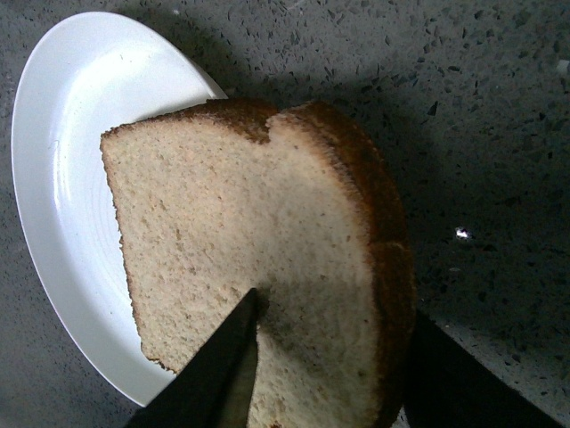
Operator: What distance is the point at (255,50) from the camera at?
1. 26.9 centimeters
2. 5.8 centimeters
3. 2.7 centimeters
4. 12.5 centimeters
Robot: 4.
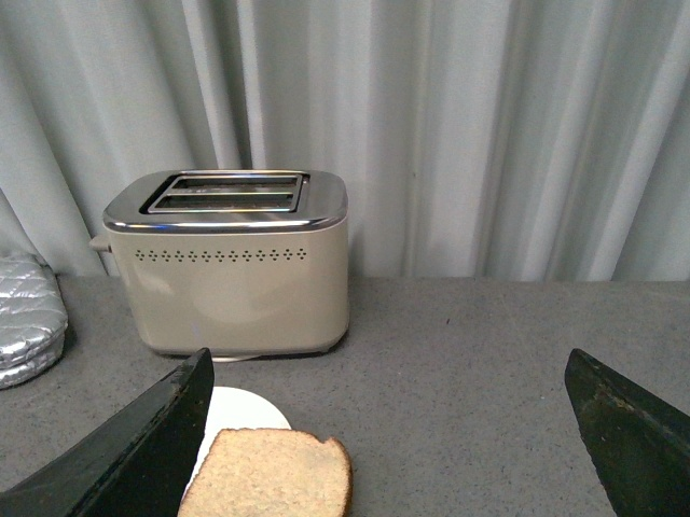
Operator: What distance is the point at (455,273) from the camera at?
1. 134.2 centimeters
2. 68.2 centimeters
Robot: 2.
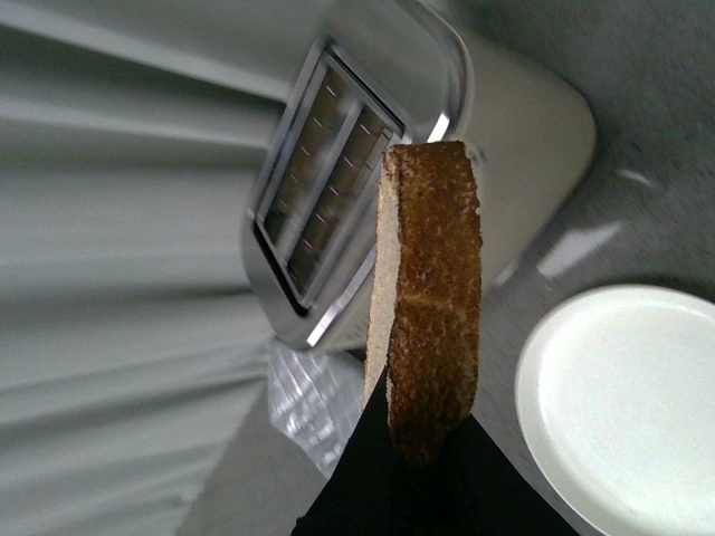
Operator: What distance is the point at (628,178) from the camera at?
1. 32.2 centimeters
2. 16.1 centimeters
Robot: 1.
